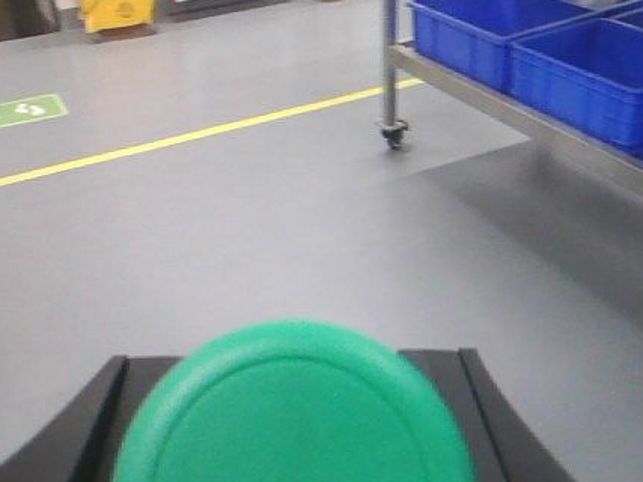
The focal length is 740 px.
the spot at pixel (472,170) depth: 2.462 meters
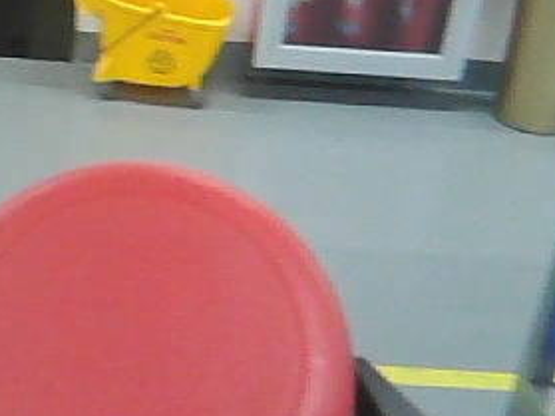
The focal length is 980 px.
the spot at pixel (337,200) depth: 2.703 meters
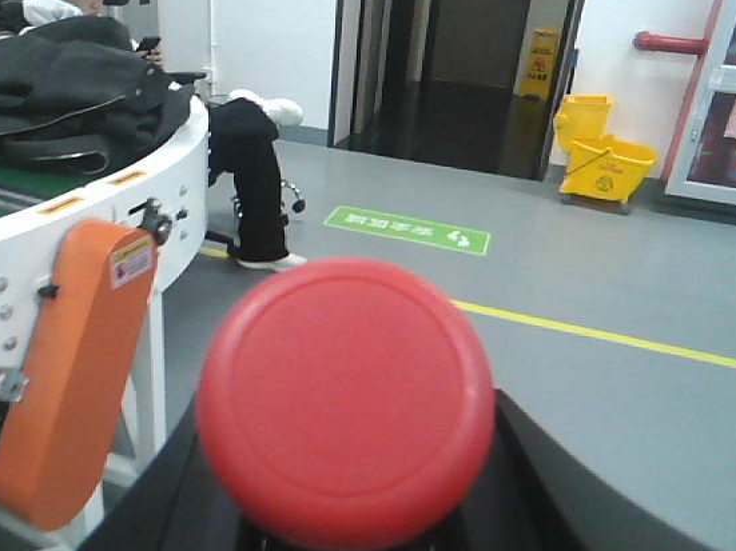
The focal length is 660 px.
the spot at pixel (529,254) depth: 3.021 meters
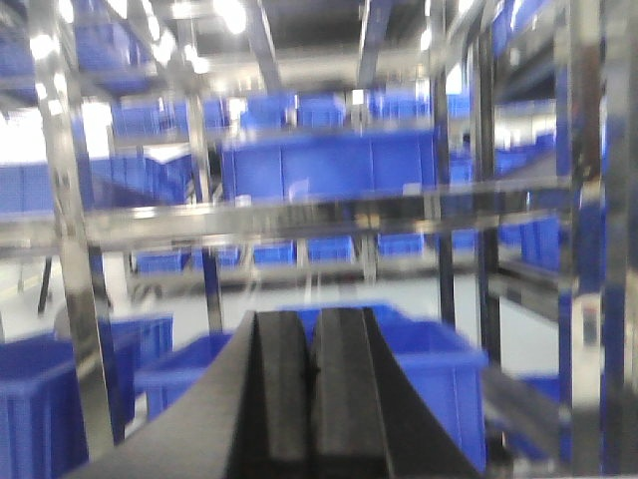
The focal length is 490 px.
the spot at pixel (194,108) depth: 1.182 meters
